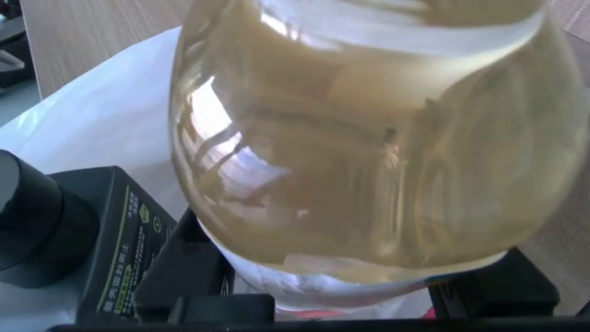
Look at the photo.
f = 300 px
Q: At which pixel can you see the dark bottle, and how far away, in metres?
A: column 111, row 254, 0.112 meters
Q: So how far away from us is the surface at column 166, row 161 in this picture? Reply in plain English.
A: The camera is 0.214 meters from the surface at column 166, row 161.
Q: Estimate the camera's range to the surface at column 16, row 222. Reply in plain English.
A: 0.082 meters from the camera.
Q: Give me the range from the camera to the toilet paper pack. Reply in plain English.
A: I can't find the toilet paper pack in this picture.
